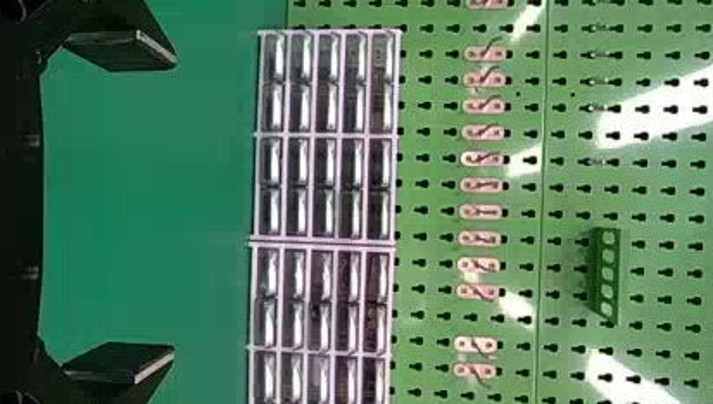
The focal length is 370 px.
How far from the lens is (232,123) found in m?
0.51

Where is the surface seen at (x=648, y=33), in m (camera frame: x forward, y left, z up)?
(0.689, -0.541, 0.313)

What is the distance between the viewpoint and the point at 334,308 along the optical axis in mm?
565

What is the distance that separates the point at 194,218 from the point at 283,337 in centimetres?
26.0

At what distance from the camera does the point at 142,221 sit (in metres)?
0.32

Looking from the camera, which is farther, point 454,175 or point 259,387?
point 454,175

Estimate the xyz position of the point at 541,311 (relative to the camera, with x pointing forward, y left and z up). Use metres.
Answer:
(0.695, -0.348, -0.207)

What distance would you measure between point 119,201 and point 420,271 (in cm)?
54.0

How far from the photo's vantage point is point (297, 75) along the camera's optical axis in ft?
1.90

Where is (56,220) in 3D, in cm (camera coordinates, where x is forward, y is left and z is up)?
(23.6, 19.2, -1.2)

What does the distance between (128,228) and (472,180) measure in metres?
0.58

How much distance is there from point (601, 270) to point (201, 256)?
2.169 ft

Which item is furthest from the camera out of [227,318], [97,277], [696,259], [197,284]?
[696,259]

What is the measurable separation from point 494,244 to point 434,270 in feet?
0.41

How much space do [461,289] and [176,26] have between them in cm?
61.1

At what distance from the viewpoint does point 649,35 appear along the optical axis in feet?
2.26

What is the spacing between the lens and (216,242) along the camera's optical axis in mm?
468

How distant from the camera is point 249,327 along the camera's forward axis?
1.903 ft

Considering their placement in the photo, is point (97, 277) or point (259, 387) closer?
point (97, 277)

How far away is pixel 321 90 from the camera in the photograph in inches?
22.77

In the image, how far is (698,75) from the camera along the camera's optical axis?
0.68 m

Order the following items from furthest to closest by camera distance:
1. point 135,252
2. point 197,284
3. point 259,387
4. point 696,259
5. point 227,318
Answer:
point 696,259 > point 259,387 > point 227,318 > point 197,284 > point 135,252

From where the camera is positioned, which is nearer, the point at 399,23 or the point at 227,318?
the point at 227,318
